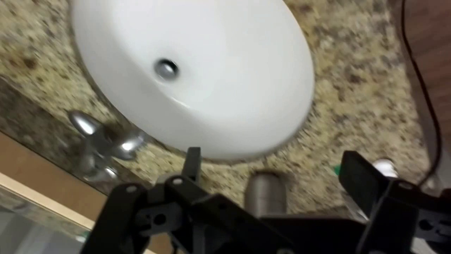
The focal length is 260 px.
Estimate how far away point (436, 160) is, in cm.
46.4
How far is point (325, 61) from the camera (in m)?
0.355
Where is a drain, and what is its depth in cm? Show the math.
Position in the image: (165, 67)
Edge pixels: (157, 61), (176, 77)
Apparent size = √((176 − 157)² + (77 − 61)²) = 25 px
Physical size ≈ 3.9 cm
Depth = focal length × physical size / apparent size = 260 × 3.9 / 25 = 40.6 cm
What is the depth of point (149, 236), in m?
0.112
